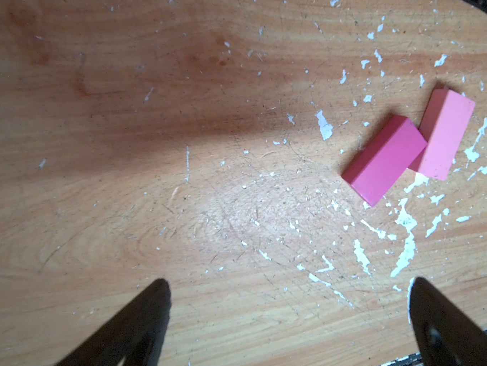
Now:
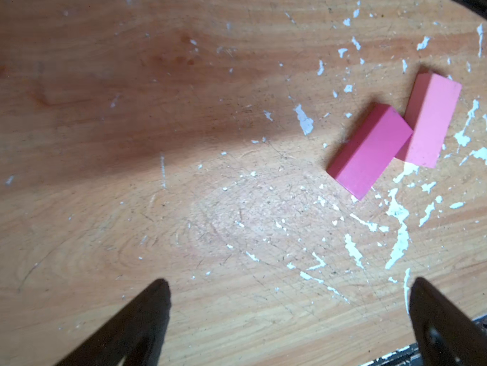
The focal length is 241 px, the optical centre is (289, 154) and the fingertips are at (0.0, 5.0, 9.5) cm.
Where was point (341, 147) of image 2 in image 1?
[357, 154]
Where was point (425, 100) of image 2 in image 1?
[440, 114]
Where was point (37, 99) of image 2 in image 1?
[76, 88]
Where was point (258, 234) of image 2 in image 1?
[272, 233]
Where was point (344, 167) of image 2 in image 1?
[360, 174]
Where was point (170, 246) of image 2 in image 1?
[188, 239]
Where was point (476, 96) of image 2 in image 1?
out of view
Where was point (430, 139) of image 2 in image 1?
[442, 152]
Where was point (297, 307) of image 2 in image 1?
[304, 308]
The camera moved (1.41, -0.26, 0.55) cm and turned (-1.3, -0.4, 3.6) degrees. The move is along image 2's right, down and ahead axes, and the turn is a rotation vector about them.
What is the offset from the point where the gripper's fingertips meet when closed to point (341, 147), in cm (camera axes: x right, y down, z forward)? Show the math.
Same point in image 1: (357, 154)
Lens distortion: small
Corrected for the turn = (357, 154) rotated by (1.3, 0.4, -3.6) degrees = (359, 144)
Disparity in x = 359 - 341 = 18 px
Pixels from centre = 359 - 289 = 70 px
Depth = (focal length * move right - pixels from centre * move ahead) / disparity = (241 * 1.41 - 70 * 0.55) / 18 = (339.81 - 38.5) / 18 = 301.31 / 18 = 16.7 cm
Right of the camera = (x - centre x) * depth / focal length = (341 - 289) * 16.7 / 241 = 3.6 cm
Down from the camera = (y - centre y) * depth / focal length = (147 - 154) * 16.7 / 241 = -0.5 cm
Offset = (right, down, depth) - fingertips = (3.6, -0.5, 16.7) - (0.0, 5.0, 9.5) = (3.6, -5.5, 7.2) cm
Between the fingers? no
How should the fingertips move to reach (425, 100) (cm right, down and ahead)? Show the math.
Same point in image 1: (440, 114)
Lens distortion: small
Corrected for the turn = (440, 114) rotated by (1.3, 0.4, -3.6) degrees = (440, 99)
Disparity in x = 440 - 425 = 15 px
Pixels from centre = 440 - 289 = 151 px
Depth = (focal length * move right - pixels from centre * move ahead) / disparity = (241 * 1.41 - 151 * 0.55) / 15 = (339.81 - 83.05) / 15 = 256.76 / 15 = 17.1 cm
Right of the camera ~ 9.6 cm
Down from the camera ~ -3.6 cm
Offset = (right, down, depth) - fingertips = (9.6, -3.6, 17.1) - (0.0, 5.0, 9.5) = (9.6, -8.6, 7.6) cm
Between the fingers? no
